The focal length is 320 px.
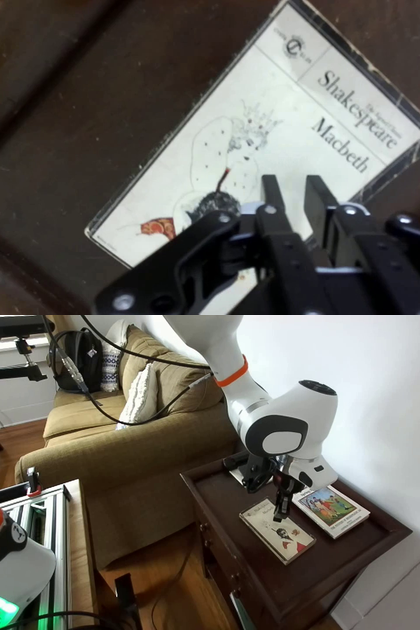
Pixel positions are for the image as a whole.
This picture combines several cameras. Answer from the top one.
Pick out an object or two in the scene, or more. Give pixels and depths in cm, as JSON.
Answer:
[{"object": "Macbeth book", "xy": [273, 136], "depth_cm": 17.4}]

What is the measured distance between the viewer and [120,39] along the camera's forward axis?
0.597ft

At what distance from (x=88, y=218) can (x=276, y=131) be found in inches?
5.23

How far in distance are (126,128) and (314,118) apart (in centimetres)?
10.8

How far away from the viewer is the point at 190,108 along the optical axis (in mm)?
187

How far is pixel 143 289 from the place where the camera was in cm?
8.7

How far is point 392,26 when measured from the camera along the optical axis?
0.538ft

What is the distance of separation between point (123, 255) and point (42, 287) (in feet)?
0.22

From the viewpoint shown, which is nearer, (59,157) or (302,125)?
(302,125)

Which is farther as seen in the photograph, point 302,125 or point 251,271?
point 251,271

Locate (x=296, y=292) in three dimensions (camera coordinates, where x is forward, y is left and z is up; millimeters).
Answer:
(75, -21, -32)

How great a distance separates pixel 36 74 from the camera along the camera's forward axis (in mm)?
182

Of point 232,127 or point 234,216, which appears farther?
point 232,127

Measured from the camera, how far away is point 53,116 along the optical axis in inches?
7.79

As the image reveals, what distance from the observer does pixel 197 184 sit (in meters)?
0.19

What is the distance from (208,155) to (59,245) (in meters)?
0.12

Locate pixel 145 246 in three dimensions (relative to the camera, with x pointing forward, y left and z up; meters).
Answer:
(0.204, 0.040, -0.055)

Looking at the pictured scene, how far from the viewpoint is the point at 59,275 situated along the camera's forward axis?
0.23 m
